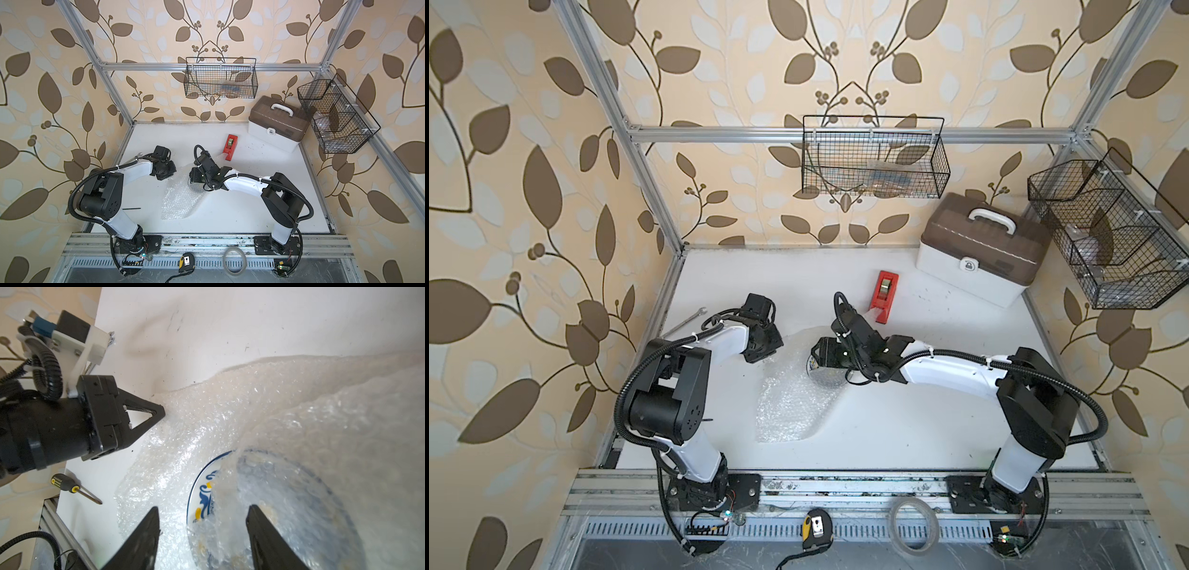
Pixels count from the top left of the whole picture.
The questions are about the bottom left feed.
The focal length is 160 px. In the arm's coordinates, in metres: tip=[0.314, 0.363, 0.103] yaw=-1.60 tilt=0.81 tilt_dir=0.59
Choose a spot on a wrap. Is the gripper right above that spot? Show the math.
Wrap: pixel (216, 409)
Spot straight below the gripper: (244, 489)
Gap right in the picture ≈ -0.032 m
Gap up in the picture ≈ 0.087 m
Picture right, in the arm's axes = (cos(yaw), sin(yaw)) = (cos(-1.60), sin(-1.60)) = (-0.029, -1.000)
Picture up, in the arm's axes = (-sin(yaw), cos(yaw)) = (1.000, -0.029)
Move = gap right × picture right + gap up × picture up = -0.032 × (-0.029, -1.000) + 0.087 × (1.000, -0.029) = (0.088, 0.029) m
Target = tip + move = (0.314, 0.363) + (0.088, 0.029) = (0.402, 0.392) m
Length of the move = √(0.088² + 0.029²) = 0.093 m
Lined up (within 0.02 m)? 0.093 ≥ 0.02, so no
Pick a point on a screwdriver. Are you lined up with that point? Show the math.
Screwdriver: pixel (66, 483)
Spot straight below the gripper: (244, 489)
Gap right in the picture ≈ -0.414 m
Gap up in the picture ≈ -0.030 m (as if seen from straight overhead; perspective puts the point's pixel above the landing spot)
Picture right, in the arm's axes = (cos(yaw), sin(yaw)) = (cos(-1.60), sin(-1.60)) = (-0.029, -1.000)
Picture up, in the arm's axes = (-sin(yaw), cos(yaw)) = (1.000, -0.029)
Move = gap right × picture right + gap up × picture up = -0.414 × (-0.029, -1.000) + (-0.030) × (1.000, -0.029) = (-0.018, 0.415) m
Target = tip + move = (0.314, 0.363) + (-0.018, 0.415) = (0.296, 0.778) m
Length of the move = √((-0.018)² + 0.415²) = 0.415 m
Lined up (within 0.02 m)? 0.415 ≥ 0.02, so no
